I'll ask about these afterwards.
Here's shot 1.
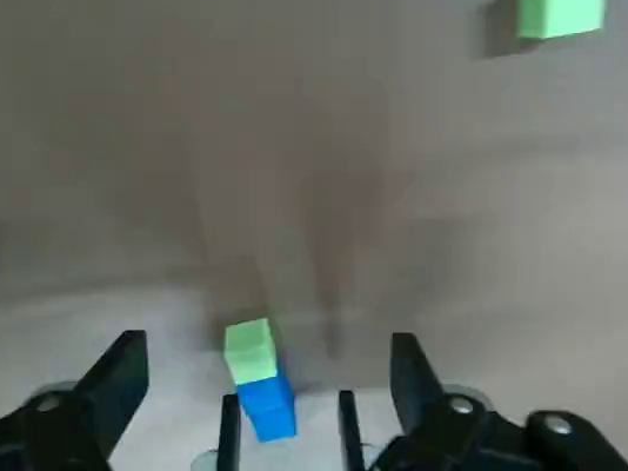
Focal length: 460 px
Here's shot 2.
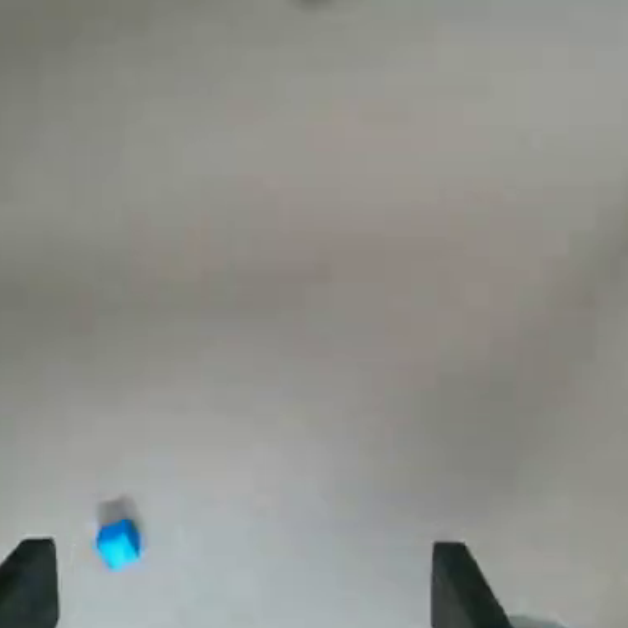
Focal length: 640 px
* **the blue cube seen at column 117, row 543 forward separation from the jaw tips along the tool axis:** 219 millimeters
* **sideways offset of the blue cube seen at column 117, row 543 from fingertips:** Left: 96 millimeters
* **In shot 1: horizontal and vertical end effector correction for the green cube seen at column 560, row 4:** Right: 103 millimeters; up: 118 millimeters
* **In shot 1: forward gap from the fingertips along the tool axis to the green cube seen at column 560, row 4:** 24 millimeters
